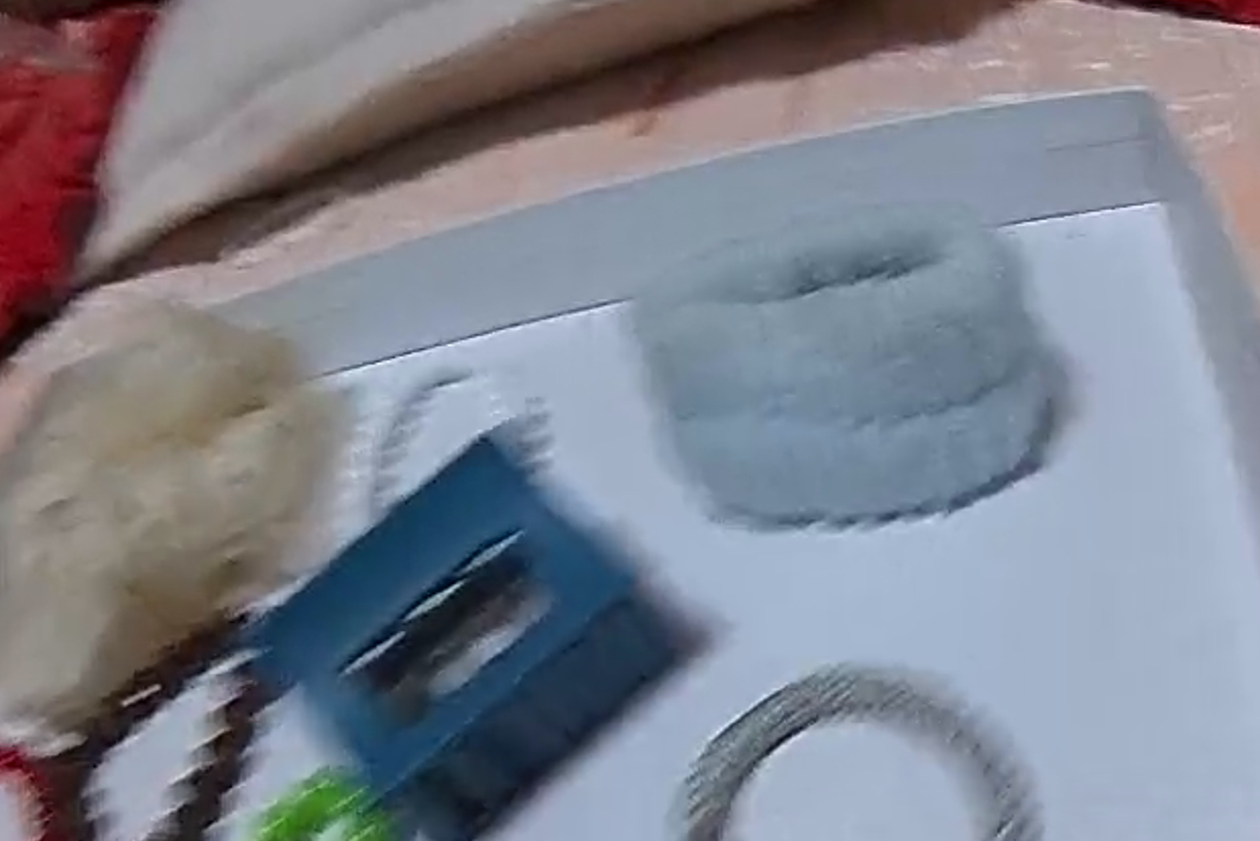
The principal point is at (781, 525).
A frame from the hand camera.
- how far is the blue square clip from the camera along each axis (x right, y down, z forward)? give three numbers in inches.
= (-2.2, 0.4, 8.8)
